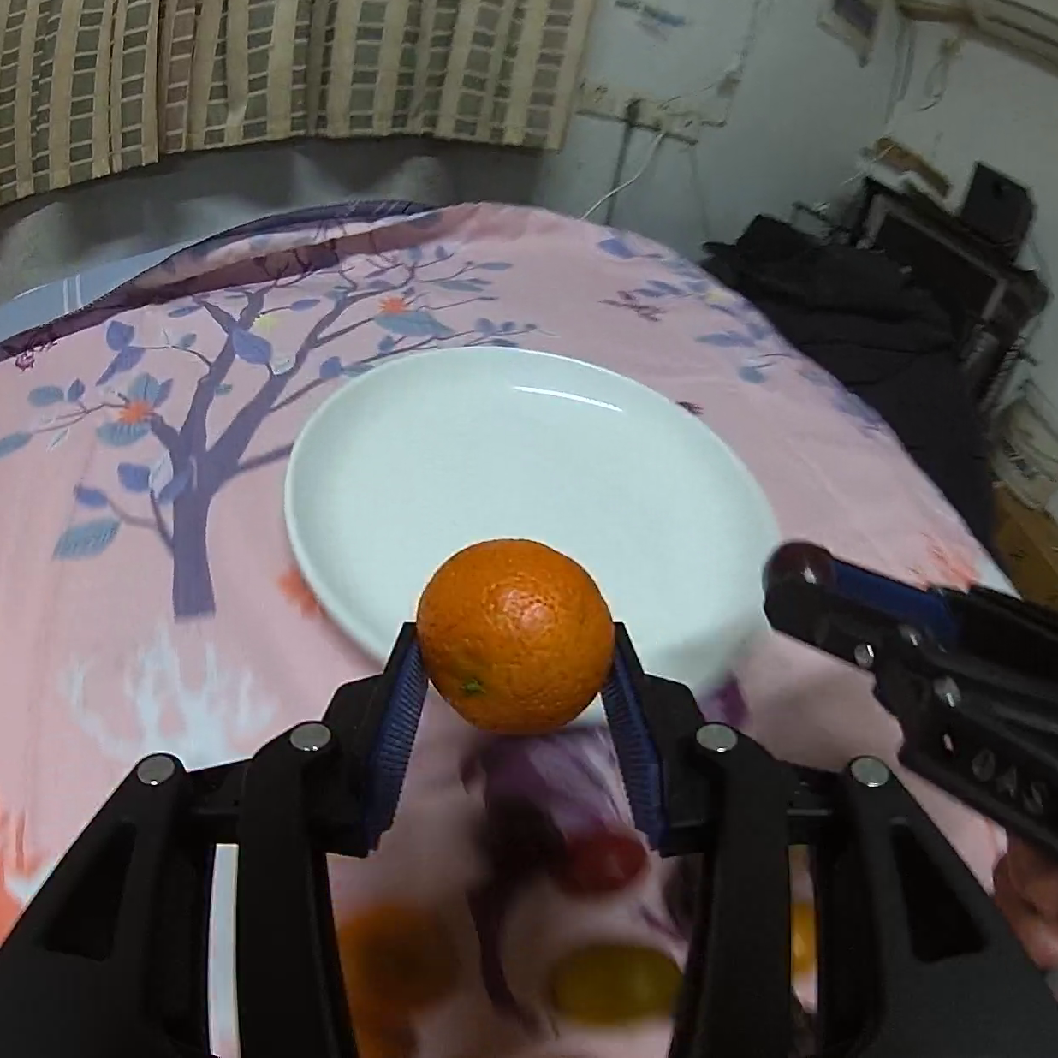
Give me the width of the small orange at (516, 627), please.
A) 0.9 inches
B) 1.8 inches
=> B)
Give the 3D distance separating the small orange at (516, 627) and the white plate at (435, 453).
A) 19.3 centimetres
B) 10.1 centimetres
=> A)
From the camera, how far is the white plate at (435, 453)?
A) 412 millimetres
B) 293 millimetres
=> B)
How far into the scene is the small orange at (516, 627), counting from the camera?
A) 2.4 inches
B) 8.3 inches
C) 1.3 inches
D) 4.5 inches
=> D)
